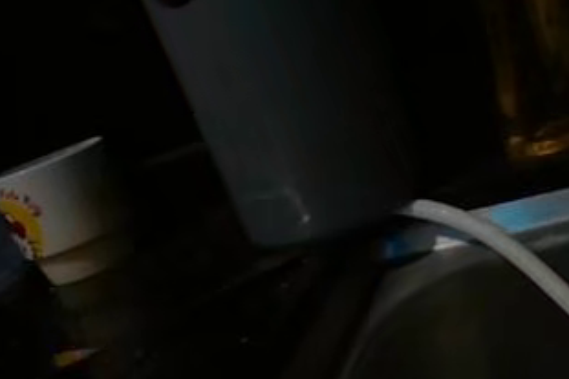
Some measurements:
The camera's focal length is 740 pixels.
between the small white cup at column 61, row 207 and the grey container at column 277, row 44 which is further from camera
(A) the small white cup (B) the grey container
(A)

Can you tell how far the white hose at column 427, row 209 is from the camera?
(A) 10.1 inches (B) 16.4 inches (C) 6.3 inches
(B)

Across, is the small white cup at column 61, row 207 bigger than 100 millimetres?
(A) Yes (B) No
(B)

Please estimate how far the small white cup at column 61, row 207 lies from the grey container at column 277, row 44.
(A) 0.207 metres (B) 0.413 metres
(A)

